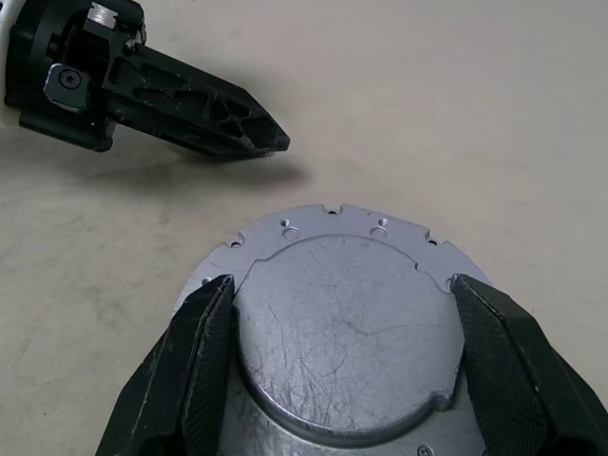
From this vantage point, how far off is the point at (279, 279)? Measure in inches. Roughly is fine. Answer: Around 4in.
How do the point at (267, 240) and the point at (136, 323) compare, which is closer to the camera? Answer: The point at (267, 240).
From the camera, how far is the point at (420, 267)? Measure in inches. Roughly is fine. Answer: Around 4in.
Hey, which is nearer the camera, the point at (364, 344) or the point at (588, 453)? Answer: The point at (588, 453).
